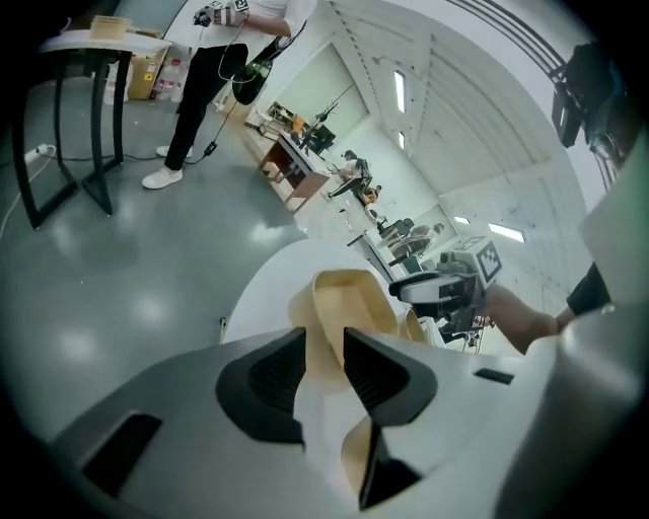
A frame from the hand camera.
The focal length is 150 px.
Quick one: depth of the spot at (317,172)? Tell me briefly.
Roughly 129 cm from the viewpoint.

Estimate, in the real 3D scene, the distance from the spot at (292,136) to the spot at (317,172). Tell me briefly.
Approximately 47 cm.

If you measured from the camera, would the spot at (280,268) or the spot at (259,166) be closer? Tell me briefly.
The spot at (280,268), I think.

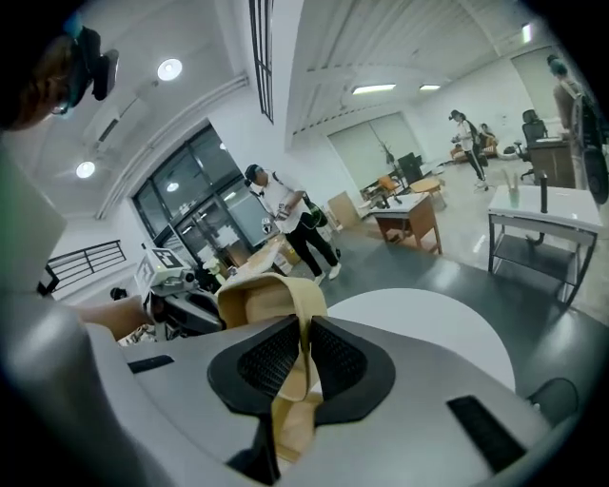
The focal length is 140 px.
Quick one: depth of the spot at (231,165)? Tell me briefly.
Roughly 322 cm from the viewpoint.

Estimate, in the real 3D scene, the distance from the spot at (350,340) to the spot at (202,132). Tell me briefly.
Approximately 514 cm.

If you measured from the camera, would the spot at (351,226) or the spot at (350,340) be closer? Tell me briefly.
The spot at (350,340), I think.

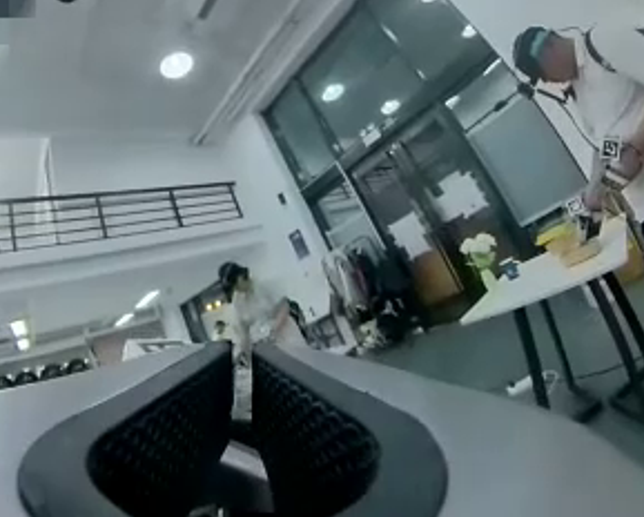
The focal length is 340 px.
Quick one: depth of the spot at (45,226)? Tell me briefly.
Roughly 358 cm from the viewpoint.

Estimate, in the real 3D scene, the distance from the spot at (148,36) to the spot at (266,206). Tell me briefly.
Approximately 323 cm.

